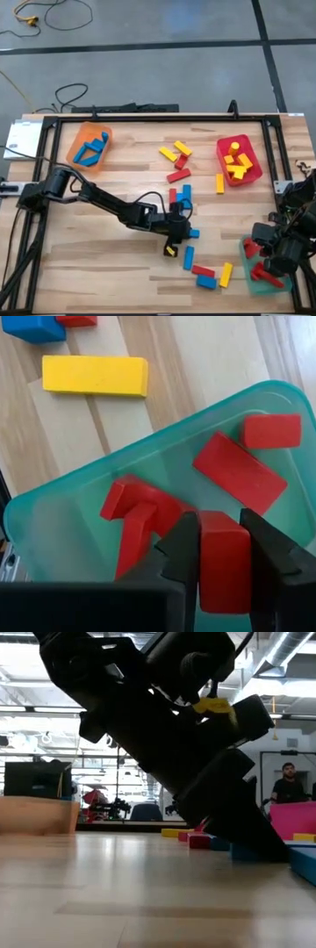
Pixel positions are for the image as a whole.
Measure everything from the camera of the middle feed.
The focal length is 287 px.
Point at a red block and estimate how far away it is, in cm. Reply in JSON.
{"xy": [224, 562], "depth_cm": 7.9}
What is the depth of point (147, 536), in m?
0.19
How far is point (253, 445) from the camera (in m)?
0.13
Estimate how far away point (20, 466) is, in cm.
23.8
